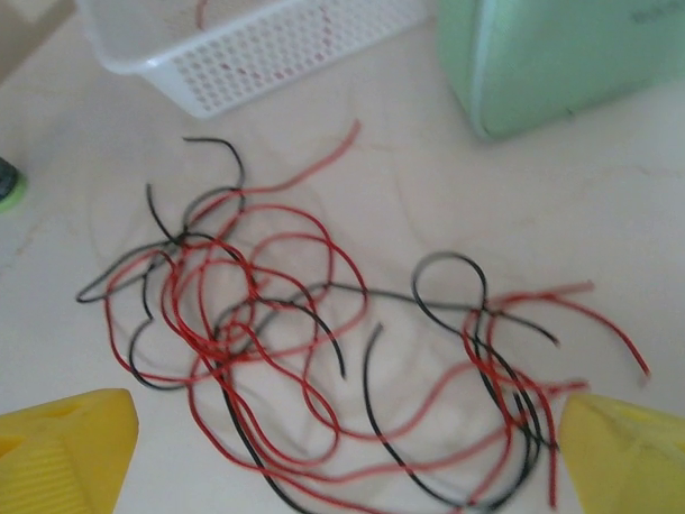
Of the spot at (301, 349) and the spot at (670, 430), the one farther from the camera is the spot at (301, 349).
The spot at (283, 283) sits 341 mm from the camera.
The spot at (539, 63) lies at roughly 292 mm from the camera.
